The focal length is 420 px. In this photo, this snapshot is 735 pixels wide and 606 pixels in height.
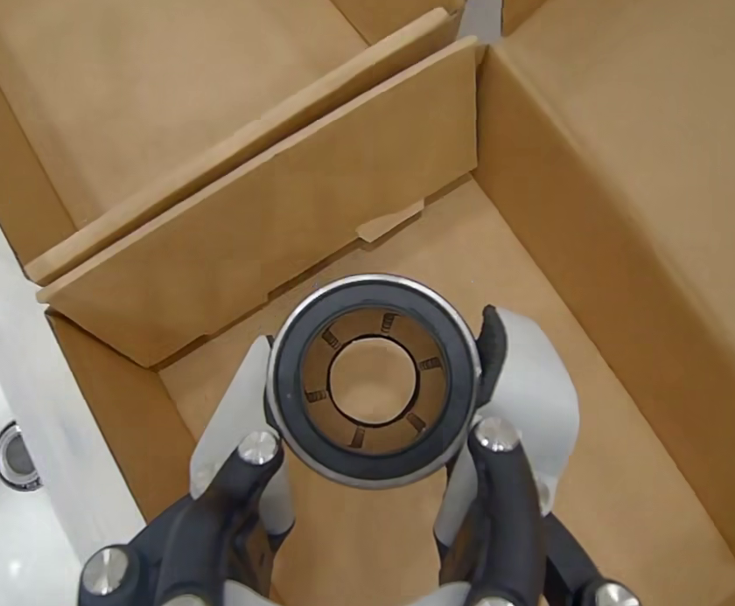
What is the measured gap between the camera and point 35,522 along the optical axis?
0.202m

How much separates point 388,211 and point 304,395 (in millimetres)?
133

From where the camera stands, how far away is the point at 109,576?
0.064 metres

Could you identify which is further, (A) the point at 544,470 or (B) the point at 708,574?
(B) the point at 708,574

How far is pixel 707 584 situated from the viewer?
7.03 inches

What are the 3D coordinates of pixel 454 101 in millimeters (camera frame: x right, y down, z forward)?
(36, -86, 183)

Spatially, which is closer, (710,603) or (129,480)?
(129,480)

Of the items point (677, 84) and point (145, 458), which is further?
point (145, 458)

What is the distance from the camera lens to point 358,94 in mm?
178

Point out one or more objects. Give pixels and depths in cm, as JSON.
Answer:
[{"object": "large bearing", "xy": [374, 383], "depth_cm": 20.4}]

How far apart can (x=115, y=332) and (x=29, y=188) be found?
0.100m

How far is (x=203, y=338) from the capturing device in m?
0.217

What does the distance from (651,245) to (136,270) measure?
195 mm

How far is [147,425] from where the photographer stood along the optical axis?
0.174 meters

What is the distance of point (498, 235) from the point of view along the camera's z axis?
8.61 inches

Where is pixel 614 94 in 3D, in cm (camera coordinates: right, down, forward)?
(8.6, -7.3, 14.8)

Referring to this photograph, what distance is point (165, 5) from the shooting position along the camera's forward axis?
26.3 cm

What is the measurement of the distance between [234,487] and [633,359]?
0.584ft
